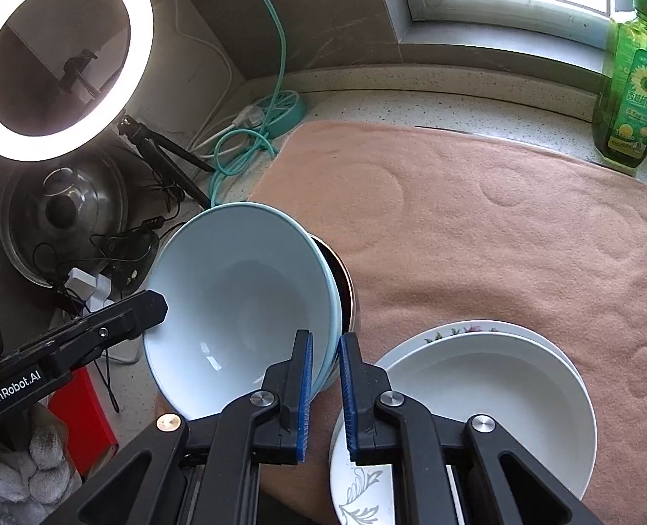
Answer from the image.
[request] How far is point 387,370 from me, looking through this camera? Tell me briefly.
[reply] Point 387,370 lies at roughly 18 centimetres from the camera.
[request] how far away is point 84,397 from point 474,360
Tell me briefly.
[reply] Measured point to point, point 474,360 and point 84,397 are 58 centimetres apart.
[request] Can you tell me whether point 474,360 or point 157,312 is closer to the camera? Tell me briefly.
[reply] Of the two, point 474,360 and point 157,312, the one nearest the camera is point 157,312.
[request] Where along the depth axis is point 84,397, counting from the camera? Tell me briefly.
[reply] Point 84,397 is at a depth of 37 centimetres.
